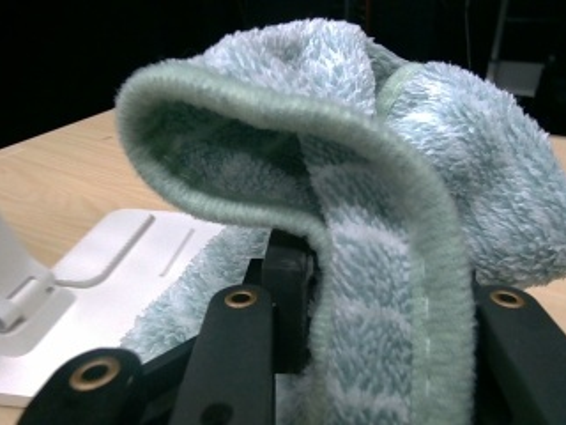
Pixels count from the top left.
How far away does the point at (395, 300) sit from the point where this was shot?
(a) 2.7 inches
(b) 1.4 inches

(a) 2.7 inches

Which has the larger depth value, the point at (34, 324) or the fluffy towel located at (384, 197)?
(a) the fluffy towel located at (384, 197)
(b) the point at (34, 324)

(b) the point at (34, 324)

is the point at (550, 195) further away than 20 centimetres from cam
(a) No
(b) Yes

(a) No

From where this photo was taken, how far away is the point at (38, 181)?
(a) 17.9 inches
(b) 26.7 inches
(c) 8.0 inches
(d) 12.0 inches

(a) 17.9 inches

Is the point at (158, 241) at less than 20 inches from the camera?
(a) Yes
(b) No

(a) Yes

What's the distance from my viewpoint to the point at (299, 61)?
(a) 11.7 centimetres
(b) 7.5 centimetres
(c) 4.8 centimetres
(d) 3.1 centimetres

(b) 7.5 centimetres

